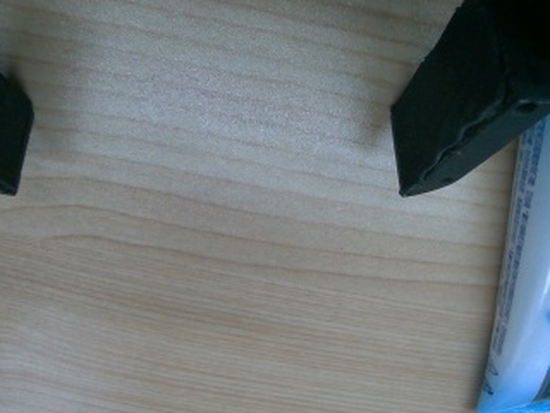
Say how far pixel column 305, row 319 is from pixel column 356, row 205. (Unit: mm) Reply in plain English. About 45 mm apart.
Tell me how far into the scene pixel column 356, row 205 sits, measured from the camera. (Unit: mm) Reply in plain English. It's 112 mm away.
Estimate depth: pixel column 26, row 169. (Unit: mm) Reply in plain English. 101 mm, roughly.
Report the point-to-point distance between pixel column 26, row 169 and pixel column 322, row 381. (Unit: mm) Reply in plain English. Estimated: 126 mm.
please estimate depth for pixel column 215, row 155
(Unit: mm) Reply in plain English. About 103 mm from the camera.
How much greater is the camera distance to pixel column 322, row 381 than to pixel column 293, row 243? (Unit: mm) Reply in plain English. Roughly 28 mm.
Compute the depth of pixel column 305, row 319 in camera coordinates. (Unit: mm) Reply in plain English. The camera is 130 mm from pixel column 305, row 319.
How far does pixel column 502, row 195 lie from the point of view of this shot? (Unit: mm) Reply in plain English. Estimated at 113 mm.
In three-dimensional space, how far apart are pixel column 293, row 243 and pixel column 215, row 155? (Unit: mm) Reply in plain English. The distance is about 36 mm.
